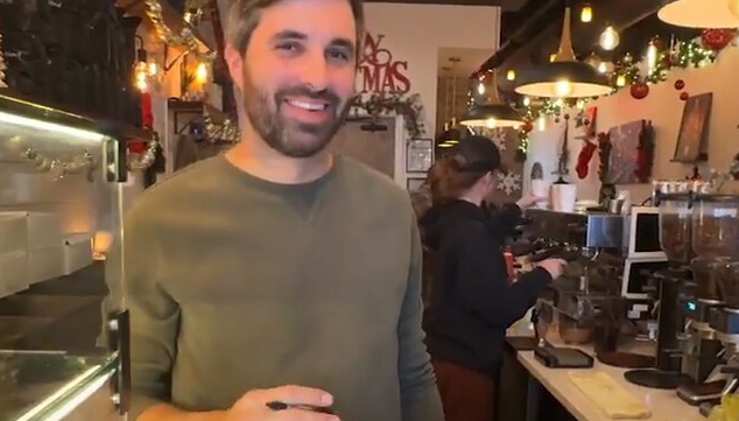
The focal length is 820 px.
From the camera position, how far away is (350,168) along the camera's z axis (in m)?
1.47

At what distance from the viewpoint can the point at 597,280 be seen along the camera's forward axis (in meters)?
3.52

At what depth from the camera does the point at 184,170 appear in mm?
1457

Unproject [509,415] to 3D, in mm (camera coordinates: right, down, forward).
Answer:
(652, 952, 3739)

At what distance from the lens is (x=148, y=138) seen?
3.71 m

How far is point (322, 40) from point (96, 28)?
87.6 inches

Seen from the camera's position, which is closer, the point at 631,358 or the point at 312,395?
the point at 312,395

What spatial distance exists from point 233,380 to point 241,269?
18cm

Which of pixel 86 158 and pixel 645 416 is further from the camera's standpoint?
pixel 645 416

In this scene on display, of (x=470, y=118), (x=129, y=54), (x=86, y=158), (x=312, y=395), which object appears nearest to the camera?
(x=312, y=395)

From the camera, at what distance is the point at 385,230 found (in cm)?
145

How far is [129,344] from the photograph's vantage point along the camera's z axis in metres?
1.39

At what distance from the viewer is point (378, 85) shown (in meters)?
7.40

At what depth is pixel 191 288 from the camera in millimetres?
1372

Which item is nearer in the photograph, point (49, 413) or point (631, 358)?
point (49, 413)

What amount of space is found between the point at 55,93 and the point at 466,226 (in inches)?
57.8

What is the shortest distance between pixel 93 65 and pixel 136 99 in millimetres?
714

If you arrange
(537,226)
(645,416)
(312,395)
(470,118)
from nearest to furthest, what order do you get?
(312,395)
(645,416)
(537,226)
(470,118)

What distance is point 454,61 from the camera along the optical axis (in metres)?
9.42

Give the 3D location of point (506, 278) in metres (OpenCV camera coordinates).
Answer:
(0.50, 0.25, 2.97)

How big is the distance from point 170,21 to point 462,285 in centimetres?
248

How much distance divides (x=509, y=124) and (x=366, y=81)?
1.34 meters

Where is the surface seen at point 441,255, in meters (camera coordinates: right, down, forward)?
(0.27, 0.17, 3.03)
